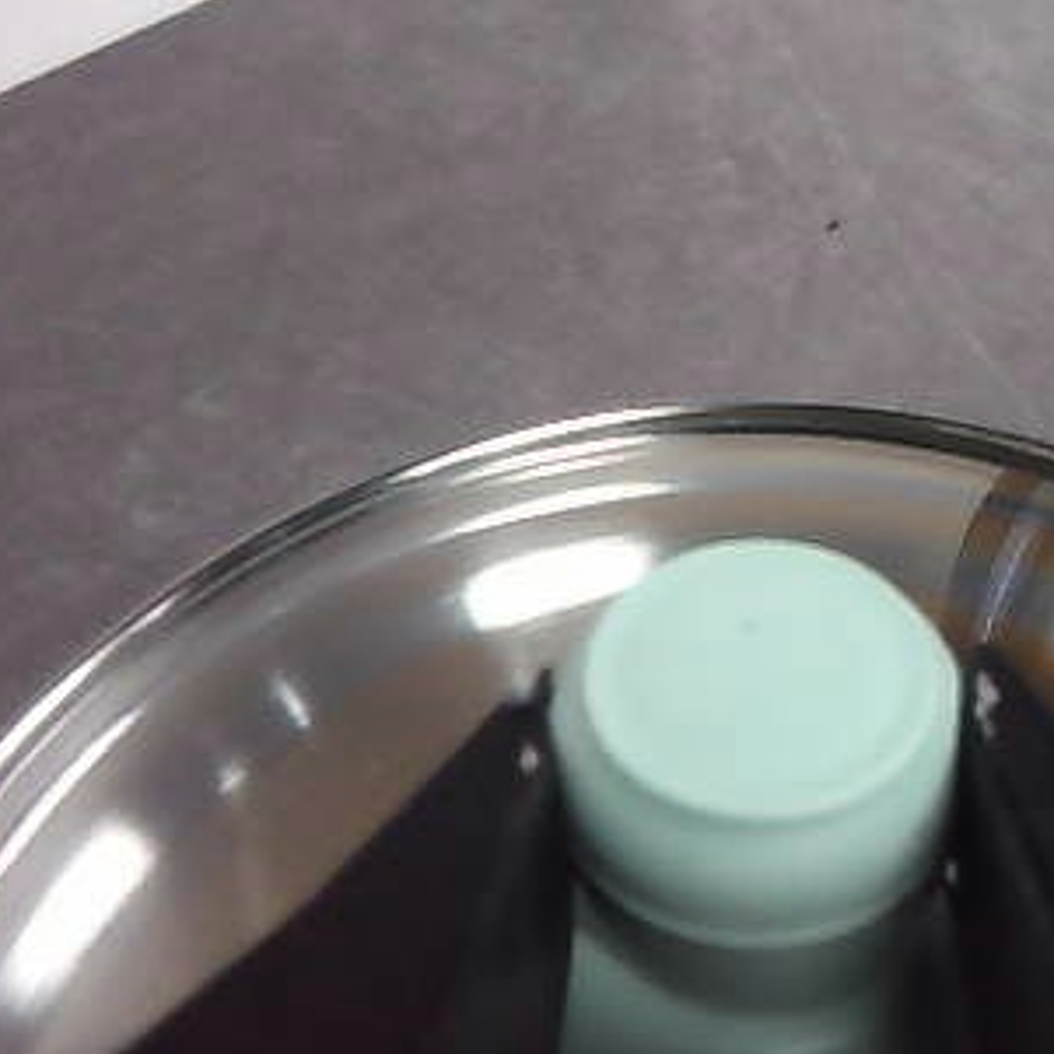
The breadth of the mint-green knob at column 754, row 709 is about 2.6 cm.
The mint-green knob at column 754, row 709 appears at a camera distance of 10.2 cm.
